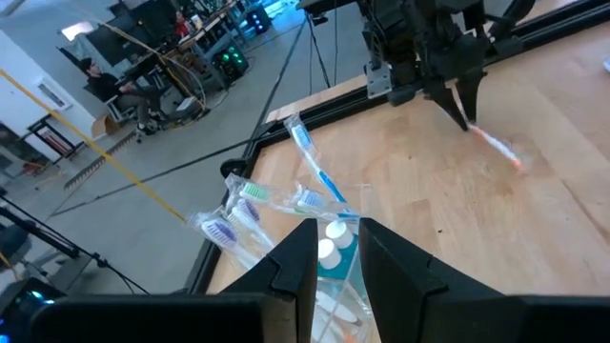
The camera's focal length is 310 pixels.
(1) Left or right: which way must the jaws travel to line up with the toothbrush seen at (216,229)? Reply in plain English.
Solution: With the gripper as reference, the toothbrush seen at (216,229) sits to the left.
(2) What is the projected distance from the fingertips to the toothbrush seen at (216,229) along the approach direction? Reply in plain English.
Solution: Counting only the direction the gripper points, the toothbrush seen at (216,229) is ahead of the jaw tips by 0.147 m.
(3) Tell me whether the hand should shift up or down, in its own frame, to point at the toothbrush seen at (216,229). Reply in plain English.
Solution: For pointing at the toothbrush seen at (216,229), the required vertical shift in the gripper's frame is down.
